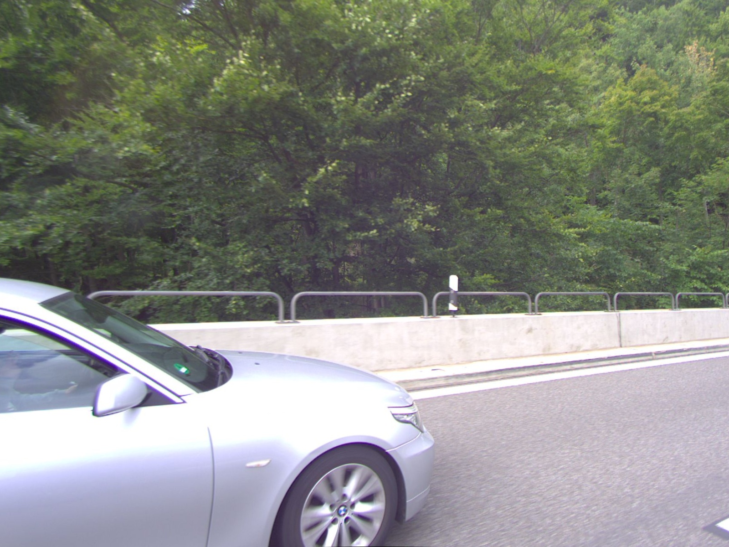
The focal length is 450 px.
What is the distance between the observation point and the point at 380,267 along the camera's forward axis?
46.1 ft

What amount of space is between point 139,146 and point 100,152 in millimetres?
2907

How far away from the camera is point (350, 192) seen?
10.9 metres

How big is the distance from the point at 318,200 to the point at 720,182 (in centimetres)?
1673

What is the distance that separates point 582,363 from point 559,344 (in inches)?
33.8

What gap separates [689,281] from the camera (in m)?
16.5

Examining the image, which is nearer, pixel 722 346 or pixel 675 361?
pixel 675 361

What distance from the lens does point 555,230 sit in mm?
12371

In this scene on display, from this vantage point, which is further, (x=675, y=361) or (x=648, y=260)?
(x=648, y=260)

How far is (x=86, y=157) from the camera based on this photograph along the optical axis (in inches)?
340

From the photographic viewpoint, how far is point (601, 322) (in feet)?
29.7

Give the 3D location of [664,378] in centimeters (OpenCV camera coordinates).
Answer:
(454, 152, 659)

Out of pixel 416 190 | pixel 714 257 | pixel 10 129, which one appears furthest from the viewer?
pixel 714 257

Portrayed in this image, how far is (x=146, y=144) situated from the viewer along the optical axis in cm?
678

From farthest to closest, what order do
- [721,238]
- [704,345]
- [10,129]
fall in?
1. [721,238]
2. [704,345]
3. [10,129]

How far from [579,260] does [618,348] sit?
502 centimetres

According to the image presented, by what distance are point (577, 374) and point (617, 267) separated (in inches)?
522

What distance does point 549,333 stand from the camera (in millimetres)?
8266

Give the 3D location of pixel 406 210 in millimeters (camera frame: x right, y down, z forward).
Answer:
(869, -1228, 9100)

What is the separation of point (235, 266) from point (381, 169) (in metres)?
3.43

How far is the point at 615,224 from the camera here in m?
17.6

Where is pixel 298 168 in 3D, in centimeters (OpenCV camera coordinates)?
(-129, -200, 896)

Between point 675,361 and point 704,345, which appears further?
point 704,345
